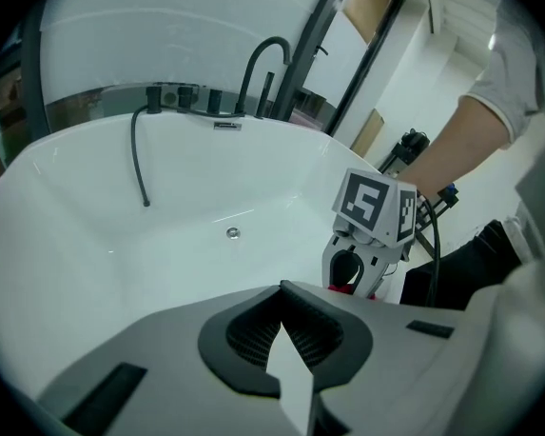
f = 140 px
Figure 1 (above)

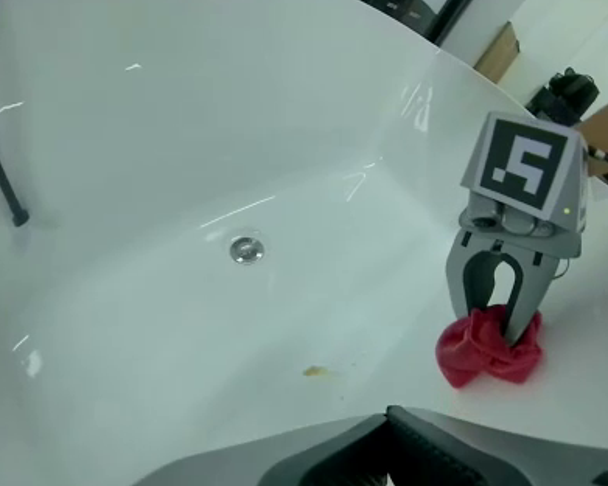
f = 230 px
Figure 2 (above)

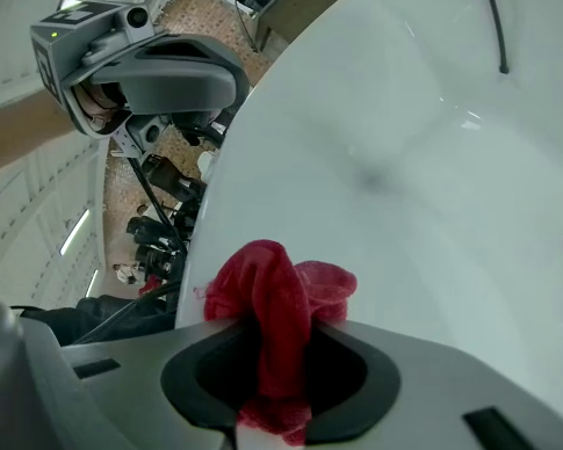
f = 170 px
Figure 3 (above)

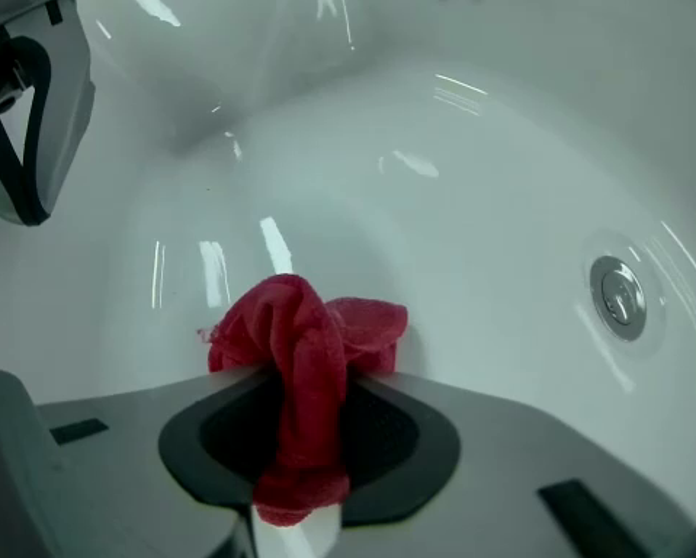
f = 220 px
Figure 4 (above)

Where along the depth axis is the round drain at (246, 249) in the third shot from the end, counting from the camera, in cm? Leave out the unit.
50.4
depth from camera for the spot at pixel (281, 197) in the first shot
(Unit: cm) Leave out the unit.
87.5
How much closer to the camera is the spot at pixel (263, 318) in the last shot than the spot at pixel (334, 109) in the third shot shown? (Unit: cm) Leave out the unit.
37.9
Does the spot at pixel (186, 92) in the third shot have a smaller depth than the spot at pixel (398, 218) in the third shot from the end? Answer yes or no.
Yes
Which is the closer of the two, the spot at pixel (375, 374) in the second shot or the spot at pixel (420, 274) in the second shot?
spot at pixel (375, 374) in the second shot
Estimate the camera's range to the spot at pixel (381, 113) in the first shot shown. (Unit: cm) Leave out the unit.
127.2
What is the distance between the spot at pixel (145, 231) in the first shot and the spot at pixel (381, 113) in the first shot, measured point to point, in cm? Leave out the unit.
244.1
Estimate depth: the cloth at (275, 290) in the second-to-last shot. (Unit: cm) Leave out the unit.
8.5
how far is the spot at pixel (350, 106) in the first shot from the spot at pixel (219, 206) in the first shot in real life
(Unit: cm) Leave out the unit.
192.1
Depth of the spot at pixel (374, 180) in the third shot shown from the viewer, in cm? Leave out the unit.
48.2
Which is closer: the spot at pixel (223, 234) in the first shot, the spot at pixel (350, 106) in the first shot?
spot at pixel (223, 234) in the first shot
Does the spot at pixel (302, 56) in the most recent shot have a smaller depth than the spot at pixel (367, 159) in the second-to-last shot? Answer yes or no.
Yes
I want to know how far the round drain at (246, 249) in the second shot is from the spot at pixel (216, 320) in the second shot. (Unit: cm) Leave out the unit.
15.7
